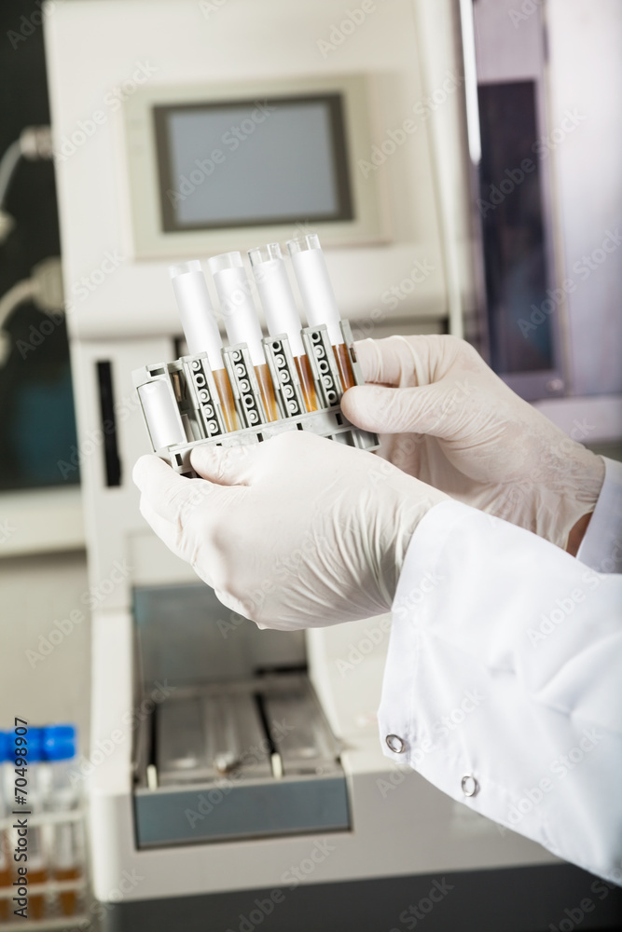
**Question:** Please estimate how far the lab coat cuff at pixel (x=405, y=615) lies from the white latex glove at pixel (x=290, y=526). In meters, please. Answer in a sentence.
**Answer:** The lab coat cuff at pixel (x=405, y=615) and the white latex glove at pixel (x=290, y=526) are 0.076 m apart.

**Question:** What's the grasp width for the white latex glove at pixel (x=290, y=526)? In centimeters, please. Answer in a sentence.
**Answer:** Measured across, the white latex glove at pixel (x=290, y=526) comes to 10.3 cm.

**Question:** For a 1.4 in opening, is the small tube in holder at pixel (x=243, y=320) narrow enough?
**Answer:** Yes.

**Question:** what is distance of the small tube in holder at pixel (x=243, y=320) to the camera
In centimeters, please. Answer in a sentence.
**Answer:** The small tube in holder at pixel (x=243, y=320) is at a depth of 69.9 cm.

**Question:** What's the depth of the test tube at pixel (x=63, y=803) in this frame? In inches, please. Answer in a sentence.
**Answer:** From where the picture was taken, the test tube at pixel (x=63, y=803) is about 36.4 in away.

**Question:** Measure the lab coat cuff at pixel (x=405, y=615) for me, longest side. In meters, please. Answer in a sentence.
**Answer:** At its longest, the lab coat cuff at pixel (x=405, y=615) measures roughly 0.134 m.

